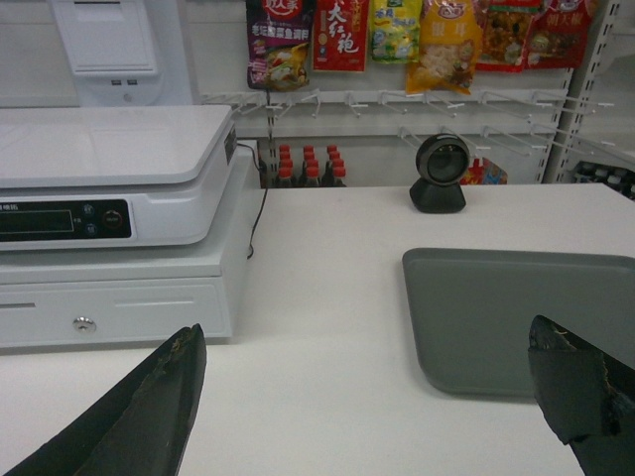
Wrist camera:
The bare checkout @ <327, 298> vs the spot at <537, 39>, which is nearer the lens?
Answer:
the bare checkout @ <327, 298>
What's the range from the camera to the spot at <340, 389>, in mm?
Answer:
about 381 millimeters
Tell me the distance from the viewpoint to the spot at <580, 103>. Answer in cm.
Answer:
about 118.9 centimeters
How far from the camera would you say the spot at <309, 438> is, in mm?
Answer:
about 337 millimeters
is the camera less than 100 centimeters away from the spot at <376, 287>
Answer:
yes
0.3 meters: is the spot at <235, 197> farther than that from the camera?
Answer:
yes
